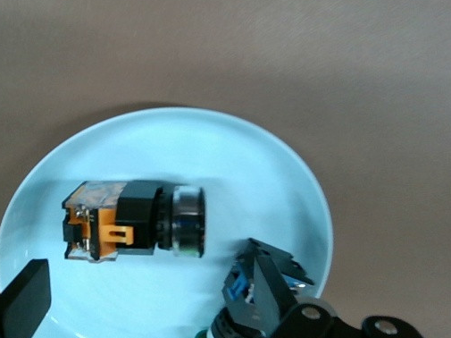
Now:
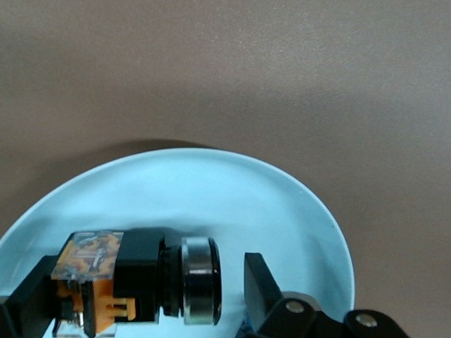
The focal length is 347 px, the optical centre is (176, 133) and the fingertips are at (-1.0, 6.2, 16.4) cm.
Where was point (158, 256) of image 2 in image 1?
[154, 197]
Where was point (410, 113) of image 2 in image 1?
[393, 78]
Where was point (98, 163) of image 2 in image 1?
[103, 121]
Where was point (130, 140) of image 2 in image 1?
[129, 102]
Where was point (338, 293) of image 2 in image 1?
[319, 244]
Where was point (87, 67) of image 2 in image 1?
[90, 38]
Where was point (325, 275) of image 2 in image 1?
[307, 228]
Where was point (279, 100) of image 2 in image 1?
[264, 67]
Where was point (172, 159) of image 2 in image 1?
[167, 118]
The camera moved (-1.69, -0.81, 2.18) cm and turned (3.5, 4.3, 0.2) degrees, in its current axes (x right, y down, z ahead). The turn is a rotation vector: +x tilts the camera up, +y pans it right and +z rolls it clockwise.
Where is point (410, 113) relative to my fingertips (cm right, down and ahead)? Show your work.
Match in image 1: (393, 78)
Lens distortion: small
With the camera's turn undone = (393, 78) rotated by (-3.5, -4.3, -0.2) degrees = (357, 101)
Disparity in x = 357 - 410 = -53 px
Pixels from centre = 357 - 176 = 181 px
Depth = (focal length * move right - pixels from centre * move ahead) / disparity = (347 * (-1.69) - 181 * 2.18) / (-53) = (-586.43 - 394.58) / (-53) = -981.01 / (-53) = 18.5 cm
Right of the camera = (x - centre x) * depth / focal length = (410 - 176) * 18.5 / 347 = 12.5 cm
Down from the camera = (y - centre y) * depth / focal length = (113 - 133) * 18.5 / 347 = -1.1 cm
From the fingertips = (right, down, depth) - fingertips = (12.5, -1.1, 18.5) - (-1.0, 6.2, 16.4) = (13.5, -7.3, 2.1) cm
If I closed now, would that point be between the fingertips? no
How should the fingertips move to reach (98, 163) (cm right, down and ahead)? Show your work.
Match in image 1: (103, 121)
Lens distortion: small
With the camera's turn undone = (103, 121) rotated by (-3.5, -4.3, -0.2) degrees = (75, 142)
Disparity in x = 75 - 98 = -23 px
Pixels from centre = 75 - 176 = -101 px
Depth = (focal length * move right - pixels from centre * move ahead) / disparity = (347 * (-1.69) - (-101) * 2.18) / (-23) = (-586.43 - (-220.18)) / (-23) = -366.25 / (-23) = 15.9 cm
Right of the camera = (x - centre x) * depth / focal length = (98 - 176) * 15.9 / 347 = -3.6 cm
Down from the camera = (y - centre y) * depth / focal length = (163 - 133) * 15.9 / 347 = 1.4 cm
From the fingertips = (right, down, depth) - fingertips = (-3.6, 1.4, 15.9) - (-1.0, 6.2, 16.4) = (-2.6, -4.8, -0.5) cm
If I closed now, would that point be between the fingertips? no
